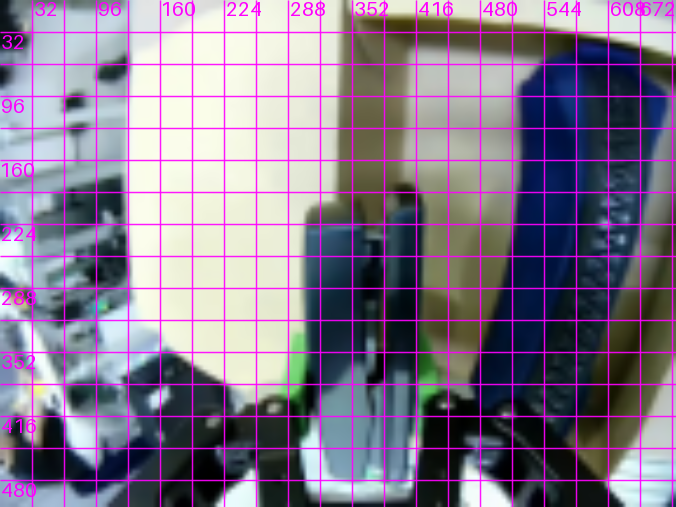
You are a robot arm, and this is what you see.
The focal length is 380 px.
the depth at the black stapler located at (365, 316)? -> Approx. 0.12 metres.
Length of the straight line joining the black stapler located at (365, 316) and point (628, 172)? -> Approx. 0.11 metres.
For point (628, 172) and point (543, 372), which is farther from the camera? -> Point (543, 372).
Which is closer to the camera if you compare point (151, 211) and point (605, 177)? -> Point (605, 177).
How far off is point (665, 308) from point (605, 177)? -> Approx. 0.10 metres.
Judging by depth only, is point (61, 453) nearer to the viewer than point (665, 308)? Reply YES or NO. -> NO.
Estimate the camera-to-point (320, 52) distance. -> Approx. 0.16 metres.
